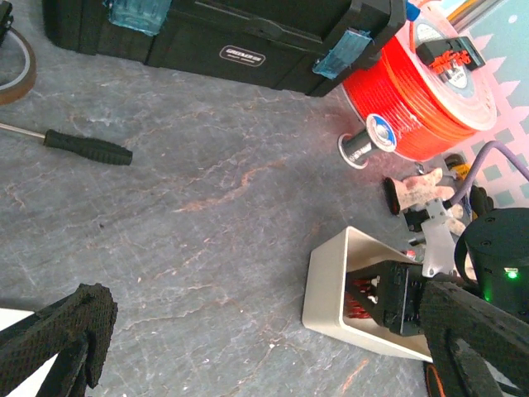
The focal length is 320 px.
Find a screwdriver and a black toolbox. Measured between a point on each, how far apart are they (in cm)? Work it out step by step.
Screwdriver: at (94, 149), depth ≈ 30.5 cm
Black toolbox: at (276, 39), depth ≈ 37.9 cm
Offset in the image plane ≈ 22.5 cm
Depth offset = 37.9 - 30.5 = 7.4 cm
Total distance = √(offset in the image plane² + depth offset²) = √(22.5² + 7.4²) = 23.7 cm
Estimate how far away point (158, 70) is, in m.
0.394
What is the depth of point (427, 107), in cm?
52.3
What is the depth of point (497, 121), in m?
0.693
